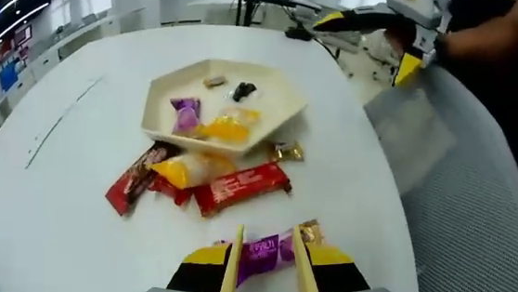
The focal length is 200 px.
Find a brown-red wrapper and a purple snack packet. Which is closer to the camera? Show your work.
Brown-red wrapper: pixel (233, 188), depth ≈ 17.0 cm
Purple snack packet: pixel (187, 108), depth ≈ 21.0 cm
Depths: 17.0 < 21.0
Answer: brown-red wrapper
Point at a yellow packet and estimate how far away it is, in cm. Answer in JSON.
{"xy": [230, 126], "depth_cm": 19.3}
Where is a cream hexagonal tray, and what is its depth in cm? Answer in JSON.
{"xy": [276, 99], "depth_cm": 27.6}
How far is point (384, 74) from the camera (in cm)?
277.7
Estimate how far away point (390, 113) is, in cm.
29.0
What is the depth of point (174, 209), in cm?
16.1
